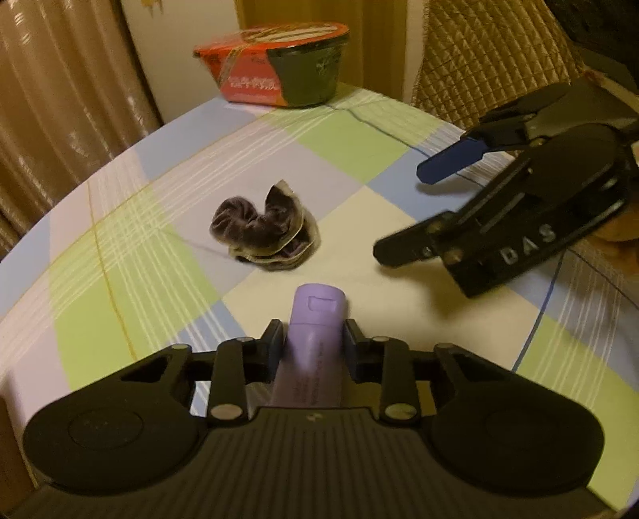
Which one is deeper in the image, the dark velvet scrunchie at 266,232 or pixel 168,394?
The dark velvet scrunchie at 266,232

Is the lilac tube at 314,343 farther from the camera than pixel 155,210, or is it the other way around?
Pixel 155,210

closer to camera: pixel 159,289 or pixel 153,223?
Pixel 159,289

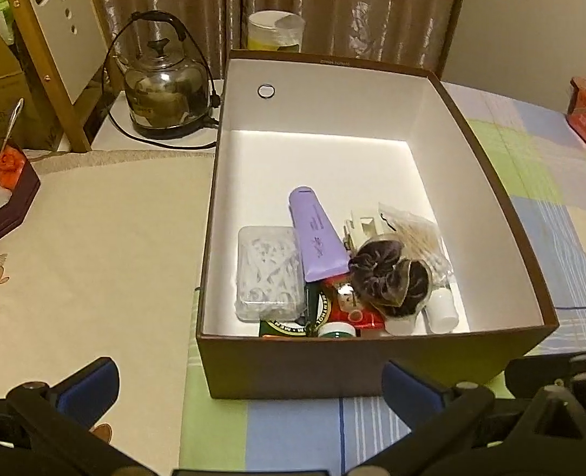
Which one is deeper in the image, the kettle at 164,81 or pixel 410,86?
The kettle at 164,81

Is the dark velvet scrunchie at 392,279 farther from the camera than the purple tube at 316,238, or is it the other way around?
The purple tube

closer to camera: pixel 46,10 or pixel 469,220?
Pixel 469,220

